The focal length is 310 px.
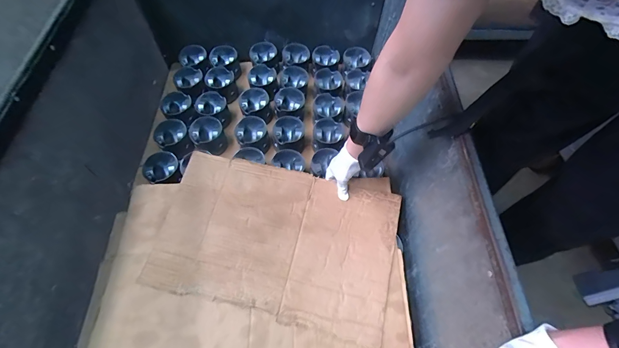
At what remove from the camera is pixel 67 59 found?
2.147ft

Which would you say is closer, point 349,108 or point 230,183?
point 230,183

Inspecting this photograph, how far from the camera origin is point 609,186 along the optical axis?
1.652 feet

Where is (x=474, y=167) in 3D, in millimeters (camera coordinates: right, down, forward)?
(236, -9, 445)

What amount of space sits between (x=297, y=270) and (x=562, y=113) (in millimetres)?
527

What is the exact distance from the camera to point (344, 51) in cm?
101.2

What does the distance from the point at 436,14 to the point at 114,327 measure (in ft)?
2.326

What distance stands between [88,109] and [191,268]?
567mm

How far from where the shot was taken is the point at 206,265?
0.636m

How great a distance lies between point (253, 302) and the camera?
0.606 meters

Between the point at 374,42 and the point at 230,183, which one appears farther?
the point at 374,42

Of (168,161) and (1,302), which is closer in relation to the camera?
(168,161)

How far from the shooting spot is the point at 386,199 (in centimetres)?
68.8

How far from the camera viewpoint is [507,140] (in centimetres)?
54.3

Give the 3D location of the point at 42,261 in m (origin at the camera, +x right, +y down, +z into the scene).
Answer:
(-0.854, 0.281, 0.997)

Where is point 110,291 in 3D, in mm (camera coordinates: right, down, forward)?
(-388, 230, 607)

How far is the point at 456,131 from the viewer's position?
474 mm

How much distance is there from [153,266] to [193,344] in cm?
17.5

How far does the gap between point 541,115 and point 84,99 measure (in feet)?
3.320

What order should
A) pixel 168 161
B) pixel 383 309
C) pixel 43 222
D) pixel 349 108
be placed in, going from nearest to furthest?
pixel 383 309
pixel 168 161
pixel 349 108
pixel 43 222

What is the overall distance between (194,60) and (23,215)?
728 mm

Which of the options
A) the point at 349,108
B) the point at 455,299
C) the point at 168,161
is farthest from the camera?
the point at 349,108

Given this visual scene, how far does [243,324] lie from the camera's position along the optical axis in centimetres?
59.0
